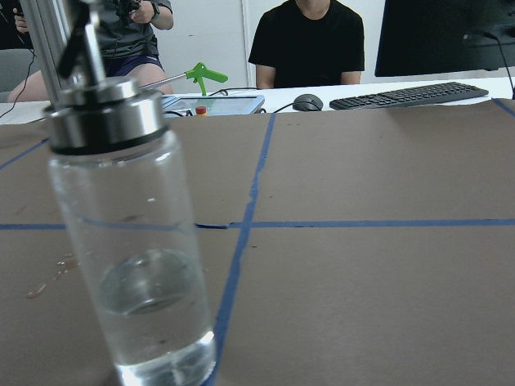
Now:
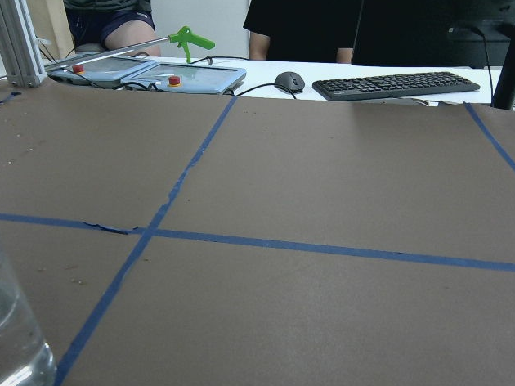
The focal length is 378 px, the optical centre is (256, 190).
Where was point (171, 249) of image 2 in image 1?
[273, 236]
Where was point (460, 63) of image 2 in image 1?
[477, 67]
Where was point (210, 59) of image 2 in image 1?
[224, 91]
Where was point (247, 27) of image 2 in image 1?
[252, 61]
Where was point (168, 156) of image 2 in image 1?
[234, 165]
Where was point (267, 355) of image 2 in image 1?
[406, 310]
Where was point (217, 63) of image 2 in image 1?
[233, 94]
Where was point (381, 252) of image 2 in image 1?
[471, 221]
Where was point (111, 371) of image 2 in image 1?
[265, 336]
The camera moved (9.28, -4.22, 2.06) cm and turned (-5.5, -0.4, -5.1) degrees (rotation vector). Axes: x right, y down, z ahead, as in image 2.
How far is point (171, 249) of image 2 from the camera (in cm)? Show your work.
In image 1: (273, 236)
Lens distortion: small
With the camera's turn undone = (273, 236) rotated by (5.5, 0.4, 5.1) degrees = (273, 201)
Shift in x = 273 - 171 = 102 px
Pixels from centre = 273 - 256 = 17 px
Depth = (focal length * move right - pixels from centre * move ahead) / shift = (378 * 9.28 - 17 * 2.06) / 102 = (3507.84 - 35.02) / 102 = 3472.82 / 102 = 34.0 cm
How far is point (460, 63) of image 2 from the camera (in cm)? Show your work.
In image 1: (477, 67)
Lens distortion: small
With the camera's turn undone = (477, 67) rotated by (5.5, 0.4, 5.1) degrees = (500, 46)
Shift in x = 500 - 460 = 40 px
Pixels from centre = 500 - 256 = 244 px
Depth = (focal length * move right - pixels from centre * move ahead) / shift = (378 * 9.28 - 244 * 2.06) / 40 = (3507.84 - 502.64) / 40 = 3005.2 / 40 = 75.1 cm
